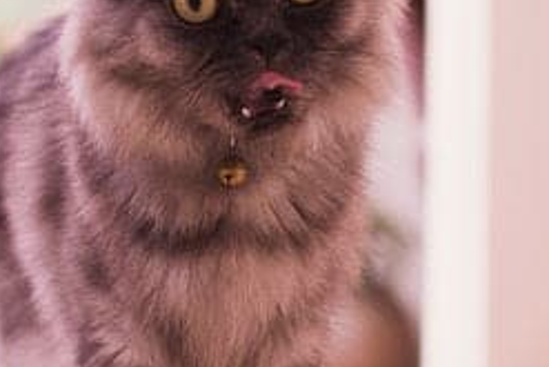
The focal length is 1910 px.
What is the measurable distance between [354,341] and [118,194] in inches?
125

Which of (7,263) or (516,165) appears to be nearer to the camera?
(7,263)

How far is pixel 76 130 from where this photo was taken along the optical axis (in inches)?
59.8

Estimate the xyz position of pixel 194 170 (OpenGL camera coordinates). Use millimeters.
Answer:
(-60, 10, -1429)

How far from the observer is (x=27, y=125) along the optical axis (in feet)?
5.59

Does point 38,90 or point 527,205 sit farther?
point 527,205

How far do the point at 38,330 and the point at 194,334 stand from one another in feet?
1.15

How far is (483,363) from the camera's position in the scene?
2.63 metres

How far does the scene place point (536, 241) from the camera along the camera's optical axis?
2637 millimetres

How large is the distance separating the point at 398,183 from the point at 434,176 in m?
2.39

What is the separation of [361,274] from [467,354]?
1.06 metres

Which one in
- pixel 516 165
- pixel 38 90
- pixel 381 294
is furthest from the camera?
pixel 381 294

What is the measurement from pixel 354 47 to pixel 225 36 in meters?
0.12

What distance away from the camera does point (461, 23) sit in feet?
8.91

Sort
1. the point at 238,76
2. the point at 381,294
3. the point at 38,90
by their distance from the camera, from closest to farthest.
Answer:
the point at 238,76
the point at 38,90
the point at 381,294

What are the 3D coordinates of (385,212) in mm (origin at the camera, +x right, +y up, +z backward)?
(295, -77, -5090)

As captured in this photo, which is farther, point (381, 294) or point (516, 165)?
point (381, 294)

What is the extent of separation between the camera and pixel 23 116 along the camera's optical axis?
1725mm

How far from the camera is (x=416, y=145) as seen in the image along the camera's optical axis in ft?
16.7

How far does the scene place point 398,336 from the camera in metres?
4.73

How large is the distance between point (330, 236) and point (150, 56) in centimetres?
21

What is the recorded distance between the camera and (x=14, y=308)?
71.4 inches

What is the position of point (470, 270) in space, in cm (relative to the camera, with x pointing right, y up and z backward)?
(27, -12, -268)
